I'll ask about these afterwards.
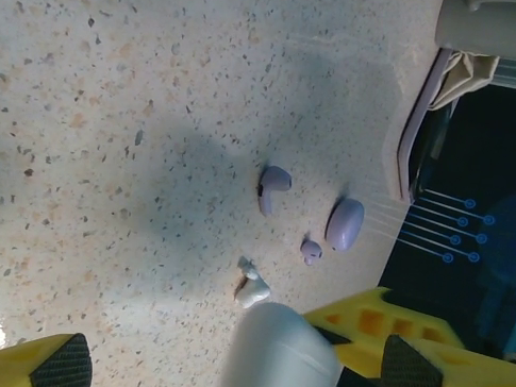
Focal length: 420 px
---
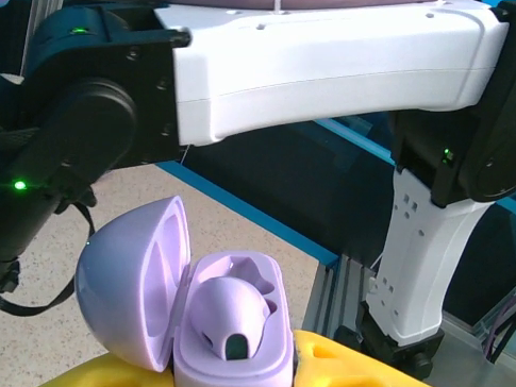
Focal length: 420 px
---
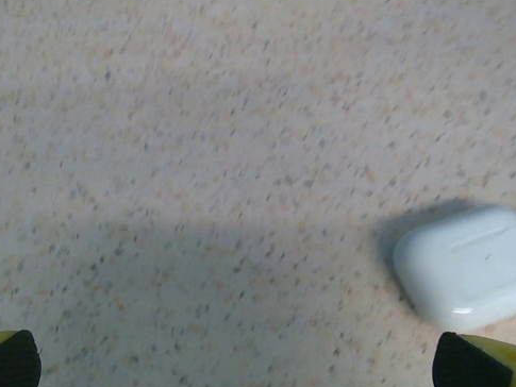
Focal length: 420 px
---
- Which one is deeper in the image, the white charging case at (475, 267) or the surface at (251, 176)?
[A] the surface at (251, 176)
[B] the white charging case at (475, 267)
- A
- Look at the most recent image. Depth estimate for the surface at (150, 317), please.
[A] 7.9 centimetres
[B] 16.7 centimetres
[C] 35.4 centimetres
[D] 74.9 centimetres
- B
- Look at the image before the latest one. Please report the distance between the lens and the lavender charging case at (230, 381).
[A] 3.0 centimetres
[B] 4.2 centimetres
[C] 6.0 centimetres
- C
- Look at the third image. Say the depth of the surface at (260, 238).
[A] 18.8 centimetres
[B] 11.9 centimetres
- A
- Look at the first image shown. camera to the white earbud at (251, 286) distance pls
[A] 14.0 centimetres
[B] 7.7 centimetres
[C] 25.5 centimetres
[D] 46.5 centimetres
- C
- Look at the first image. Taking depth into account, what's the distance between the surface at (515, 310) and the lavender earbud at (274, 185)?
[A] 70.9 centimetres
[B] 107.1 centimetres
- A
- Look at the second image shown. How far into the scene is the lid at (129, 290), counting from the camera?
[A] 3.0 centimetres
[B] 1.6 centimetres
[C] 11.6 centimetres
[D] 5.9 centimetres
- D
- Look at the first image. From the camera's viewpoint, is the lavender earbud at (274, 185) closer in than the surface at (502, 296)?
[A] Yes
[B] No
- A
